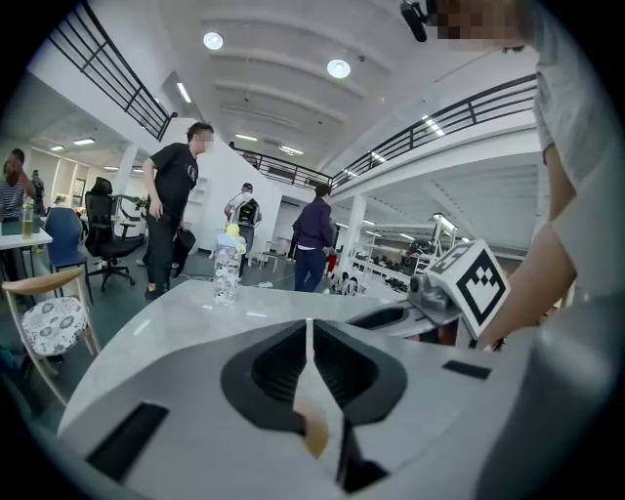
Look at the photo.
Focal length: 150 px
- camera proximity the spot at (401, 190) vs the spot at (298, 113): the spot at (401, 190)
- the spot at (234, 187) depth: 341 cm
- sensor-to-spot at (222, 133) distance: 565 cm
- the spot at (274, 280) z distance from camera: 289 cm
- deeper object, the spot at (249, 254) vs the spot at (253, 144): the spot at (253, 144)
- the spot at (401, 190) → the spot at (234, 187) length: 422 cm
